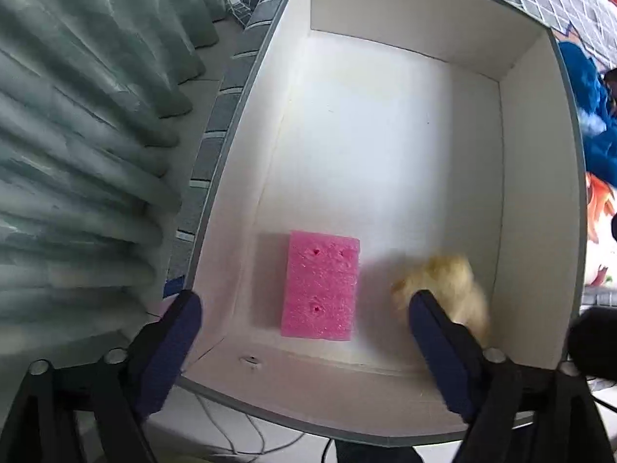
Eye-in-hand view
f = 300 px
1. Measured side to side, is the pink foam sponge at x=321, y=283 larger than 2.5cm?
Yes.
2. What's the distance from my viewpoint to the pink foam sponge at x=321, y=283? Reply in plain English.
From the viewpoint of this photo, the pink foam sponge at x=321, y=283 is 18.5cm away.
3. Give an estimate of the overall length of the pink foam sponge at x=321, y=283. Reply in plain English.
In real life, the pink foam sponge at x=321, y=283 is about 6.7cm long.
